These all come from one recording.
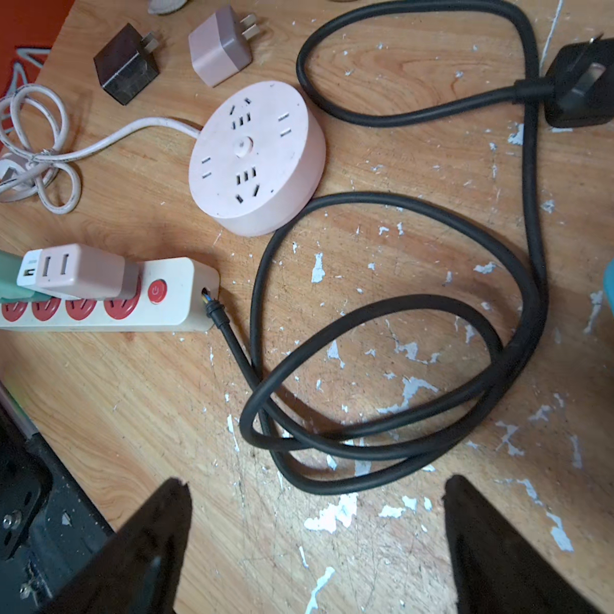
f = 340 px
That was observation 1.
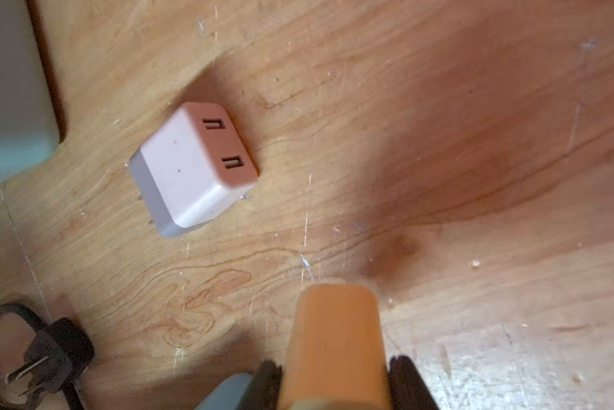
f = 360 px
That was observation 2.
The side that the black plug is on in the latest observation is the left.
